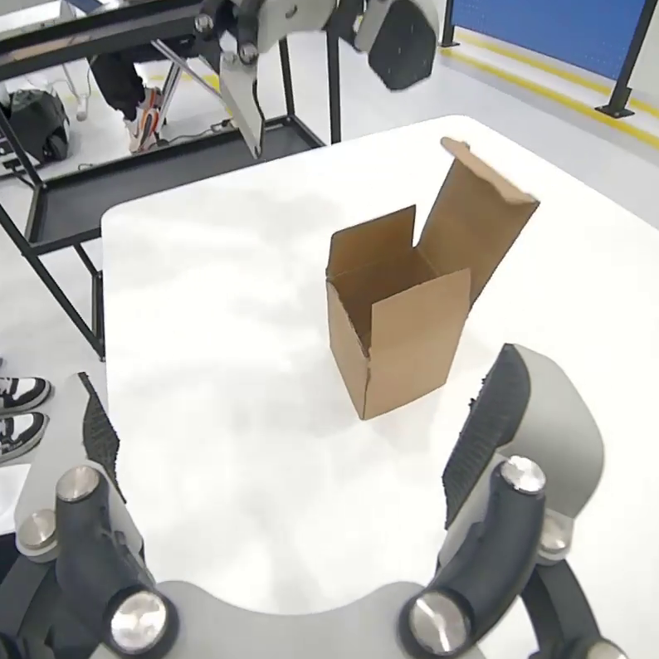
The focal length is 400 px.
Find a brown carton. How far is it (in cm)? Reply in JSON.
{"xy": [397, 300], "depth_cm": 23.2}
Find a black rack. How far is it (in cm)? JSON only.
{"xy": [70, 205], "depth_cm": 99.6}
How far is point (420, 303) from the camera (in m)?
0.243
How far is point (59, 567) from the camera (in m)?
0.070
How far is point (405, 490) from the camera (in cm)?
28.0
